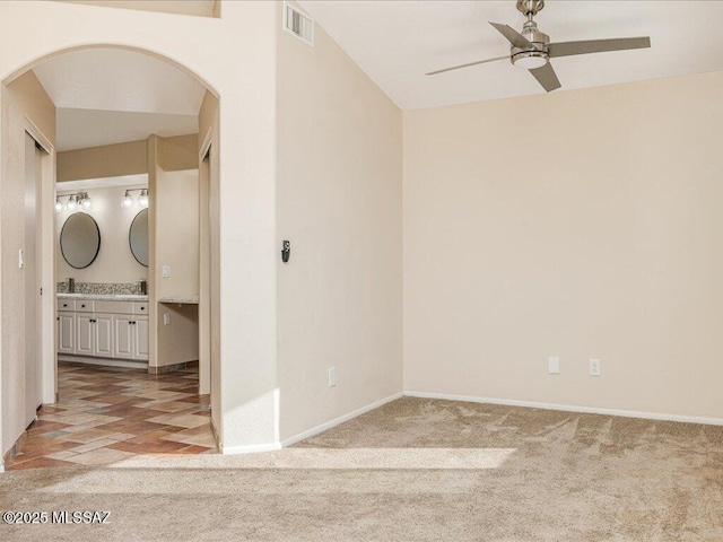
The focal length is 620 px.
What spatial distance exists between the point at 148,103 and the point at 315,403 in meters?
2.83

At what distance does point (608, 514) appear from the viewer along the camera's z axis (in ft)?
8.98

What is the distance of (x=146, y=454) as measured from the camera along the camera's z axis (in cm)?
368

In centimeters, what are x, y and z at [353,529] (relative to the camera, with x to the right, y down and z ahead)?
(-4, 107, 259)

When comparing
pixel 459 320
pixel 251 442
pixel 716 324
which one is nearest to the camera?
pixel 251 442

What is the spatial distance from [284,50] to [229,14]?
1.24ft

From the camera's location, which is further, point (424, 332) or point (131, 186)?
point (131, 186)

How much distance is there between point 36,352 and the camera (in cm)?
475

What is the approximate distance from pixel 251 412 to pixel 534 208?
9.04 feet

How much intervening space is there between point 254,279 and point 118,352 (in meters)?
4.20

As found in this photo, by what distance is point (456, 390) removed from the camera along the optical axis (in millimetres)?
5242

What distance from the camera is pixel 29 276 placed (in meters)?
4.32

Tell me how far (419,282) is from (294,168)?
190 centimetres

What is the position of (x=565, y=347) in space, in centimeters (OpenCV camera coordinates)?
(159, 59, 485)

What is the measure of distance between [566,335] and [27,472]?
3.76 m

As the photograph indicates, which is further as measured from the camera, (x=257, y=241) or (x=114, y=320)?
(x=114, y=320)

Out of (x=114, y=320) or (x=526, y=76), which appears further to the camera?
(x=114, y=320)

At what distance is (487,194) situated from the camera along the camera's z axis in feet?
16.9

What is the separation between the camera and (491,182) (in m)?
5.12

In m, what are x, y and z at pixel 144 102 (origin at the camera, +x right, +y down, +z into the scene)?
(-1.76, -1.37, 5.04)

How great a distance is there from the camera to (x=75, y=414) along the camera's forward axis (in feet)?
15.8

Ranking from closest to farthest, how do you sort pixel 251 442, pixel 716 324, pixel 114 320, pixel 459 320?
1. pixel 251 442
2. pixel 716 324
3. pixel 459 320
4. pixel 114 320

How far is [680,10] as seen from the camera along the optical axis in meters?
3.74
